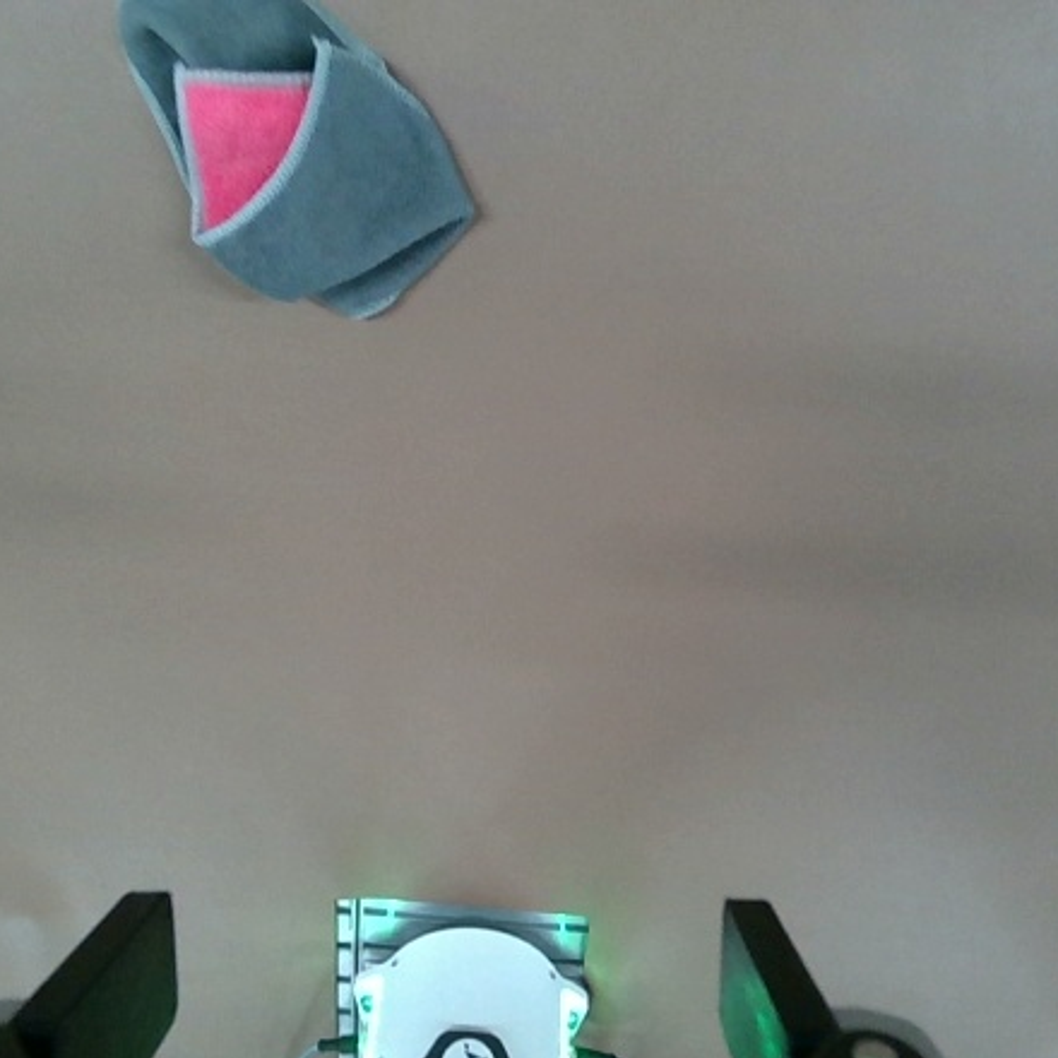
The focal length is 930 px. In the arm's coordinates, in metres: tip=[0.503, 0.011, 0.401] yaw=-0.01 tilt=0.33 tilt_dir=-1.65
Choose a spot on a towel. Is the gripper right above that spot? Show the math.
Towel: at (299, 152)
Going straight down, the gripper lands at: (508, 378)
Error right in the image ~ -0.093 m
Error up in the image ~ 0.119 m
Image right, in the arm's axes = (cos(yaw), sin(yaw)) = (cos(-0.01), sin(-0.01)) = (1.000, -0.010)
Image up, in the arm's axes = (-sin(yaw), cos(yaw)) = (0.010, 1.000)
Move = error right * image right + error up * image up = -0.093 * (1.000, -0.010) + 0.119 * (0.010, 1.000) = (-0.092, 0.120) m
Goal = tip + move = (0.503, 0.011) + (-0.092, 0.120) = (0.411, 0.131) m
Length of the move = sqrt((-0.092)**2 + 0.120**2) = 0.151 m
Lined up (within 0.02 m)? 0.151 >= 0.02, so no
